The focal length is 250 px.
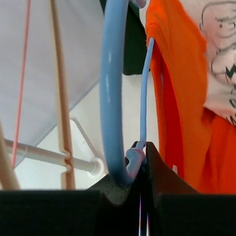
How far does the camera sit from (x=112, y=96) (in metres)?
0.070

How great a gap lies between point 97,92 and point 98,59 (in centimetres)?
9.6

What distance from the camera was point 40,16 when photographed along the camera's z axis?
564mm

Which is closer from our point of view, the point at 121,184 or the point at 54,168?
the point at 121,184

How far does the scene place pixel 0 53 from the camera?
585 mm

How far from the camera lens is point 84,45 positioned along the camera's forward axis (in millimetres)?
672

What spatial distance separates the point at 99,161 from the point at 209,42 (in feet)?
1.336

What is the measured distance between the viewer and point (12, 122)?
2.426 feet

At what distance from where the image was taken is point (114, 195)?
0.075 m

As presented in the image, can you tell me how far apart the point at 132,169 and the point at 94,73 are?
678mm

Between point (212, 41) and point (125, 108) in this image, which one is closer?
point (212, 41)

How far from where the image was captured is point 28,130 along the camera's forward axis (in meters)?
0.789

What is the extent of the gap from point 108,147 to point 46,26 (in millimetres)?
582

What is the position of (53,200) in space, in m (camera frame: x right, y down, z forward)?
(-0.009, 0.011, 0.034)

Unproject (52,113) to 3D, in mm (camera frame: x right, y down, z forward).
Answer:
(-204, -16, 789)

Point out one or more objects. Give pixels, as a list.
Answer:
- blue hanger [112, 92]

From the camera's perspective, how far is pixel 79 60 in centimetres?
69.5

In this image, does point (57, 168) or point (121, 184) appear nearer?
point (121, 184)
